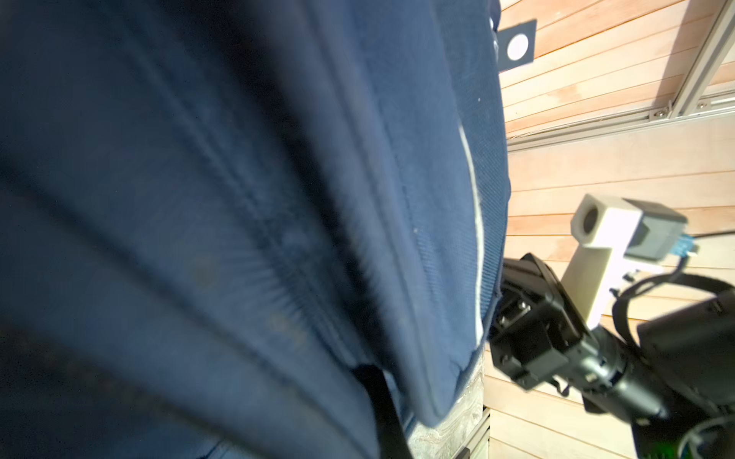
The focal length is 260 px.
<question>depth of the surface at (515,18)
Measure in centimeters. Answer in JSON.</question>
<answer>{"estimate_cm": 45.6}</answer>
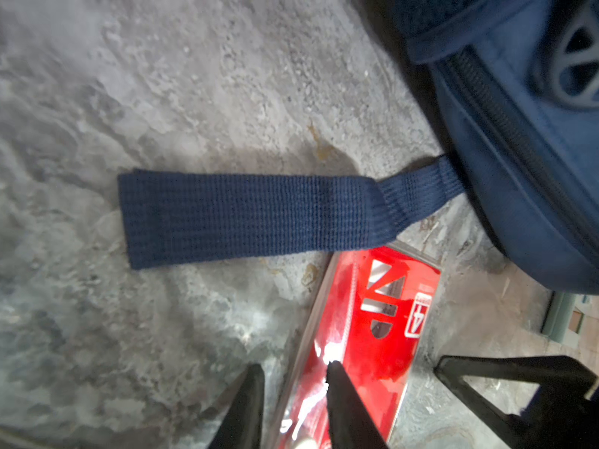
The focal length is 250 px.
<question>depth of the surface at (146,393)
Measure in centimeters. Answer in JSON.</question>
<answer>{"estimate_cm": 7.5}</answer>
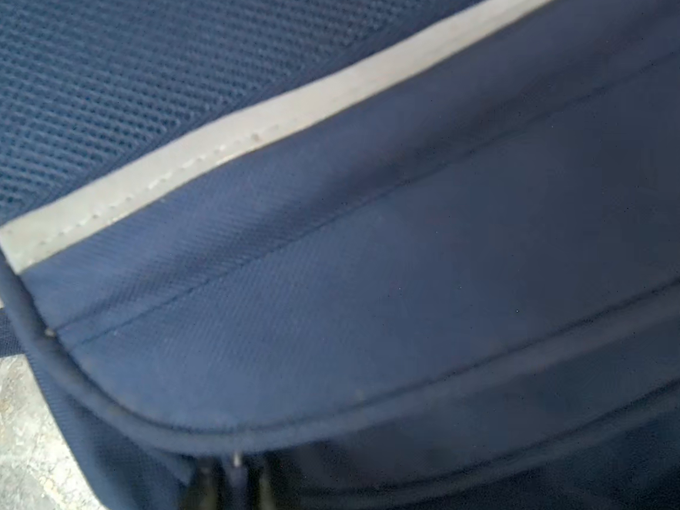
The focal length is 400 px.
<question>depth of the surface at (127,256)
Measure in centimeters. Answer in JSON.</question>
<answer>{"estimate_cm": 6.8}</answer>
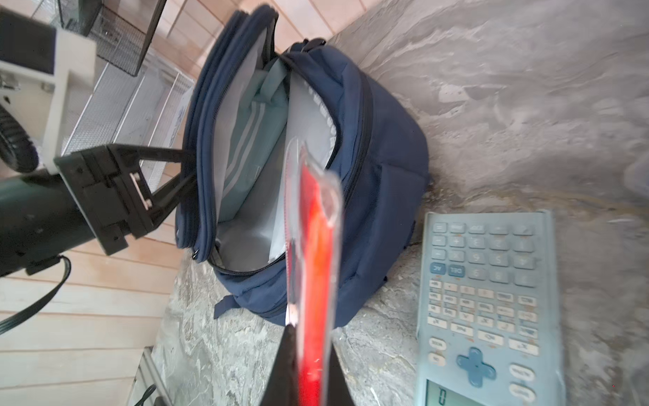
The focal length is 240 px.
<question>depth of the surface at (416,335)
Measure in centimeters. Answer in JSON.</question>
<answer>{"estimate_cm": 21.1}</answer>
